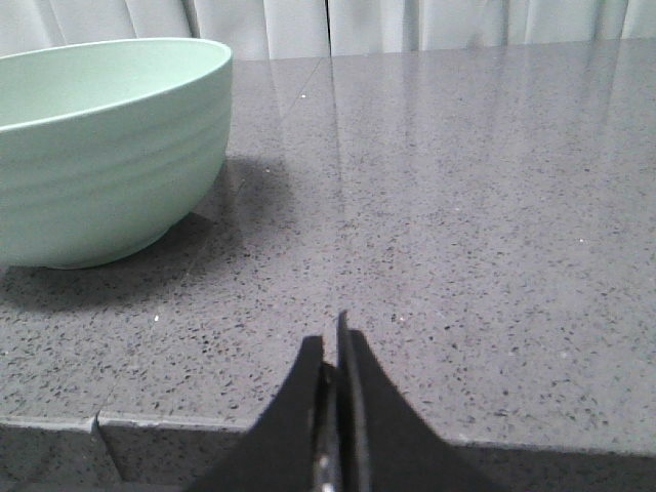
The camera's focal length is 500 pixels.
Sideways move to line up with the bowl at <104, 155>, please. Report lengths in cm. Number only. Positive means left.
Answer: +9.6
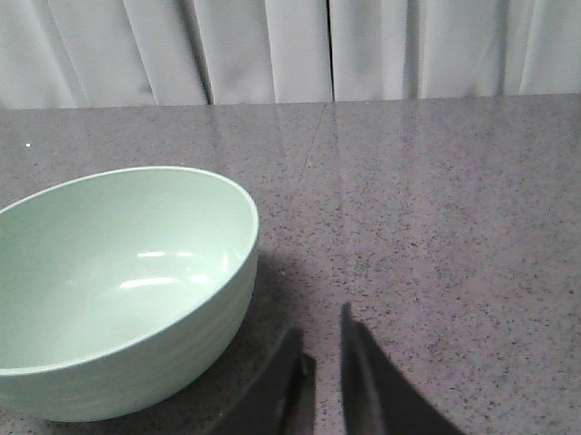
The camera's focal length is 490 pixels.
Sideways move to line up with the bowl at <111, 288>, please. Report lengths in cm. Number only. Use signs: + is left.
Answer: +16.5
